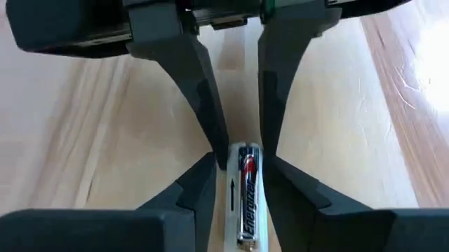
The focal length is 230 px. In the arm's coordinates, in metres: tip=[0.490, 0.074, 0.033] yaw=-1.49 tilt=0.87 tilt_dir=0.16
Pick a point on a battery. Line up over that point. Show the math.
Battery: at (250, 152)
Where the gripper would land: (245, 170)
Error right in the image ≈ 0.003 m
Error up in the image ≈ 0.010 m
Image right, in the arm's axes = (cos(yaw), sin(yaw)) = (cos(-1.49), sin(-1.49)) = (0.081, -0.997)
Image up, in the arm's axes = (-sin(yaw), cos(yaw)) = (0.997, 0.081)
Move = error right × image right + error up × image up = 0.003 × (0.081, -0.997) + 0.010 × (0.997, 0.081) = (0.010, -0.002) m
New position = tip + move = (0.490, 0.074) + (0.010, -0.002) = (0.500, 0.072) m
Distance to move = √(0.010² + (-0.002)²) = 0.010 m
Lined up before moving (within 0.02 m)? 0.010 < 0.02, so yes
